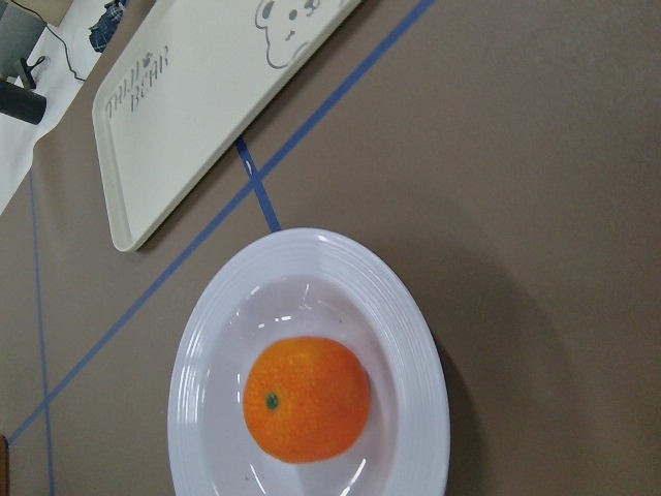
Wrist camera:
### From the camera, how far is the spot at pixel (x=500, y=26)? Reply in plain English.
Roughly 268 mm.

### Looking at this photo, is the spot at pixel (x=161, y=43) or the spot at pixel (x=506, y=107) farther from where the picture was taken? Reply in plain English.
The spot at pixel (x=161, y=43), by depth.

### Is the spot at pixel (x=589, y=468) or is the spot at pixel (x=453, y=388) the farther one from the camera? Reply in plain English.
The spot at pixel (x=453, y=388) is deeper.

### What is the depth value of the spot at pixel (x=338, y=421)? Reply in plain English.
I'd estimate 250 mm.

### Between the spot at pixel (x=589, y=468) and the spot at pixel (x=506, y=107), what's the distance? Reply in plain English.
About 179 mm, straight-line.

